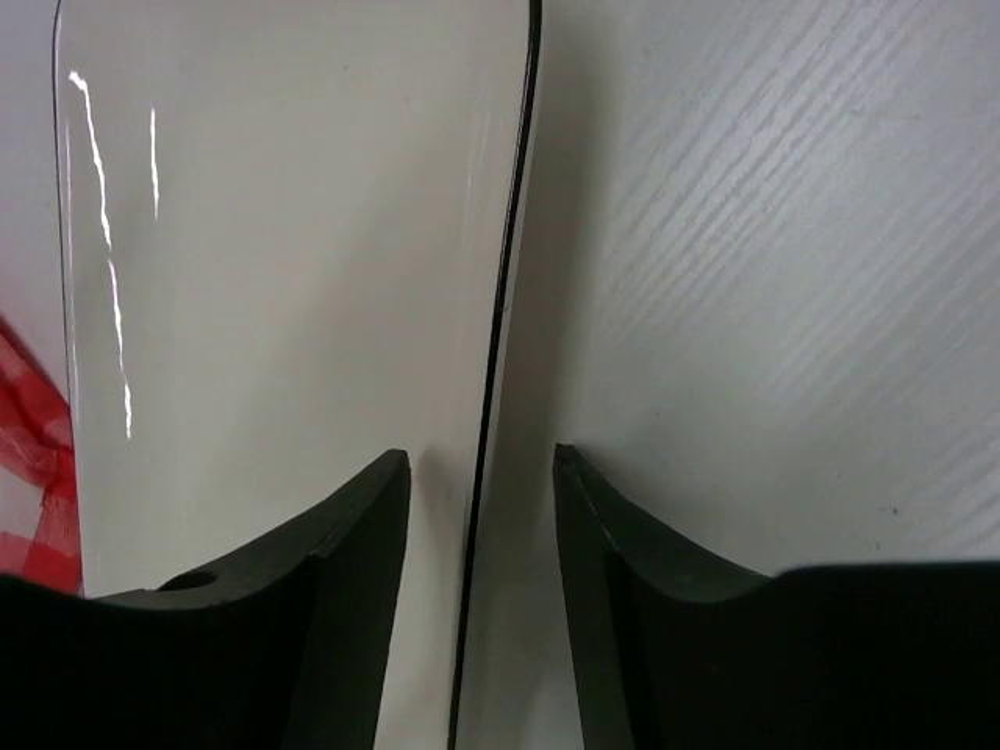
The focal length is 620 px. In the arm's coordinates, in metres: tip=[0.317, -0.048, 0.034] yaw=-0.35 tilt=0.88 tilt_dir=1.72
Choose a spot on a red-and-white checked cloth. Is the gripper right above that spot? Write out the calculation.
Red-and-white checked cloth: at (36, 430)
Where the gripper would land: (505, 449)
Gap right in the picture ≈ -0.208 m
Gap up in the picture ≈ -0.012 m (measured parallel to the ground, though from here the point appears above the landing spot)
Picture right, in the arm's axes = (cos(yaw), sin(yaw)) = (cos(-0.35), sin(-0.35)) = (0.939, -0.343)
Picture up, in the arm's axes = (-sin(yaw), cos(yaw)) = (0.343, 0.939)
Move = gap right × picture right + gap up × picture up = -0.208 × (0.939, -0.343) + (-0.012) × (0.343, 0.939) = (-0.199, 0.060) m
Target = tip + move = (0.317, -0.048) + (-0.199, 0.060) = (0.118, 0.012) m
Length of the move = √((-0.199)² + 0.060²) = 0.208 m
Lined up (within 0.02 m)? 0.208 ≥ 0.02, so no
